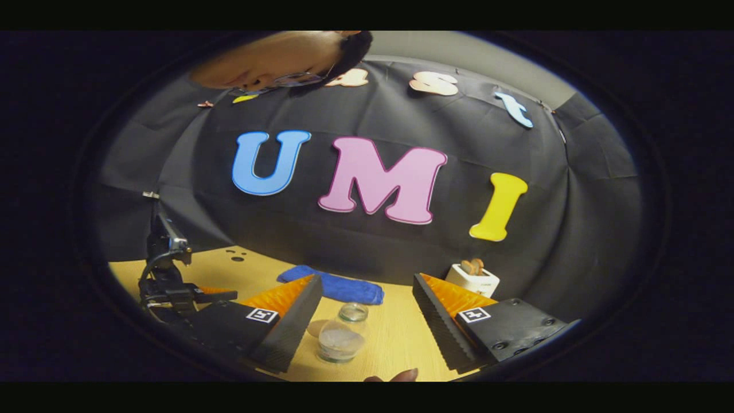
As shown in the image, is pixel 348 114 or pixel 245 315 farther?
pixel 348 114

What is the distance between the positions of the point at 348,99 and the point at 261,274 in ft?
2.764

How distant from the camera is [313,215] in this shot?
647 mm

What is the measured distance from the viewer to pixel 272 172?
1.988ft

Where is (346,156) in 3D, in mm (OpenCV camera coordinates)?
(-75, -214, 606)

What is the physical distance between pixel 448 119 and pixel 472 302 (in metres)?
0.722

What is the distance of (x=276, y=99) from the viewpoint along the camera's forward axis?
0.545 metres

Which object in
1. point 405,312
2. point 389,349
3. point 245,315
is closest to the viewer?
point 245,315

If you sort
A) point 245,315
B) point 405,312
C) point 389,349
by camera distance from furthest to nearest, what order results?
point 405,312, point 389,349, point 245,315

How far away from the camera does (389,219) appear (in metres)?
0.640

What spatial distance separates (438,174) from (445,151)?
105 mm

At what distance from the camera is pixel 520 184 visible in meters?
0.567

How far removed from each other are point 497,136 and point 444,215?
469 millimetres

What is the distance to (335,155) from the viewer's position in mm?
623

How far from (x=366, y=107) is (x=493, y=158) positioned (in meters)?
0.553

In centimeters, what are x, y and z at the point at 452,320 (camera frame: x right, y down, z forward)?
(4.5, 6.6, 7.3)

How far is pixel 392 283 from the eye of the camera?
27.45 inches

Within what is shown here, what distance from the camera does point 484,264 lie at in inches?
25.14

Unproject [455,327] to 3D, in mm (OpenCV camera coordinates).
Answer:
(44, 67, 66)

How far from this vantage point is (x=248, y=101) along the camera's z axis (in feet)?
1.717

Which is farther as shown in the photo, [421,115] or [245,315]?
[421,115]

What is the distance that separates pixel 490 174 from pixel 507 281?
1.959 ft
